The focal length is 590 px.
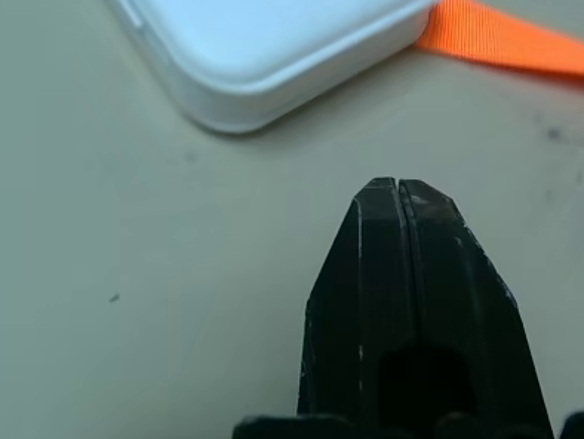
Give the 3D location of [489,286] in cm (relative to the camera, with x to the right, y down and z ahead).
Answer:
(3.0, 1.0, 8.7)

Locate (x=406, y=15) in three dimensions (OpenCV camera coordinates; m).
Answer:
(0.030, -0.054, 0.148)

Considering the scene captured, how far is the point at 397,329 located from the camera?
0.264 ft

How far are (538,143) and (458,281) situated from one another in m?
0.095

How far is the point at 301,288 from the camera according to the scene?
0.451 feet

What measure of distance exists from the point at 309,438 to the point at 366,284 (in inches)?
1.19

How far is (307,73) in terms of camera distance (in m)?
0.140

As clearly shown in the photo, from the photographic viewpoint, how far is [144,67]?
145 mm

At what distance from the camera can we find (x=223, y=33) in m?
0.132

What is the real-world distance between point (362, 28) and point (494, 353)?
9.3 centimetres

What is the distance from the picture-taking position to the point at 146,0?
5.23 inches

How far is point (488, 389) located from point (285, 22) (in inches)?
3.78

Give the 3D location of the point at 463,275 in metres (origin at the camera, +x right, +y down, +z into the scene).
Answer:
(0.026, 0.008, 0.088)

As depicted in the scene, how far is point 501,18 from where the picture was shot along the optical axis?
0.172 metres

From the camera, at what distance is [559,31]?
17.5 cm

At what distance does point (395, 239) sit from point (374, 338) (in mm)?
19

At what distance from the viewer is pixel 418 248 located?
0.301ft

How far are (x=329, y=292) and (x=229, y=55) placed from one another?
67 mm
